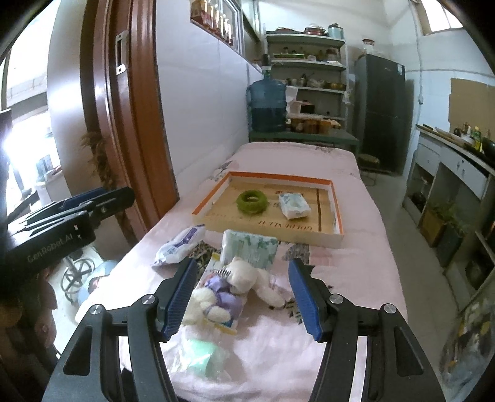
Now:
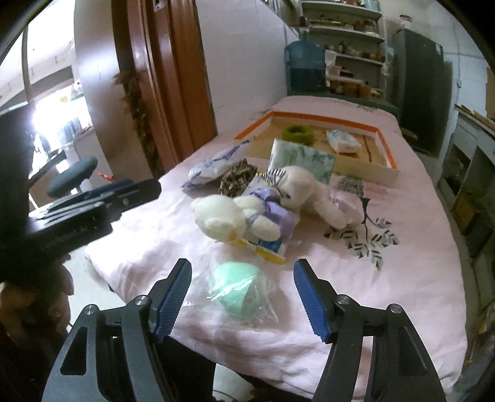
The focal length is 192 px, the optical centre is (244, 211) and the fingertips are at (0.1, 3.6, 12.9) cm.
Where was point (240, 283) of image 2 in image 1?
[204, 352]
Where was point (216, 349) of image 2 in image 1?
[193, 395]
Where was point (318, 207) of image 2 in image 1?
[259, 293]
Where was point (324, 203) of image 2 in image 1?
[264, 291]
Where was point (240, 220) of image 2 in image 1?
[199, 313]
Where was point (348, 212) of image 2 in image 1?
[285, 293]
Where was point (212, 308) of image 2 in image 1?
[186, 370]
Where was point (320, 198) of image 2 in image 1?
[261, 286]
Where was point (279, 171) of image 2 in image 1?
[226, 271]
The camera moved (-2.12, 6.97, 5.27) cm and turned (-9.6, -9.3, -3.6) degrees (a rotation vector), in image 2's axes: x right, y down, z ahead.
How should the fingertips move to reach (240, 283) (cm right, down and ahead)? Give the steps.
Match in image 1: (204, 352)
Lens distortion: too large to triangulate
Depth ≈ 12.4 cm
Right of the camera ≈ -0.3 cm
Down from the camera ≈ 4.9 cm
Offset = (right, down, depth) − fingertips = (-0.3, 4.9, 12.4) − (0.1, 3.6, 12.9) = (-0.4, 1.3, -0.5) cm
Would the fingertips close on that exact spot? maybe
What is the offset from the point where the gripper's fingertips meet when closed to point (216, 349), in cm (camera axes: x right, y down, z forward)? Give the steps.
Match in image 1: (193, 395)
Lens distortion: too large to triangulate
Depth ≈ 11.9 cm
Right of the camera ≈ -2.1 cm
Down from the camera ≈ 10.6 cm
Offset = (right, down, depth) − fingertips = (-2.1, 10.6, 11.9) − (0.1, 3.6, 12.9) = (-2.2, 7.0, -1.0) cm
Would the fingertips close on that exact spot? no
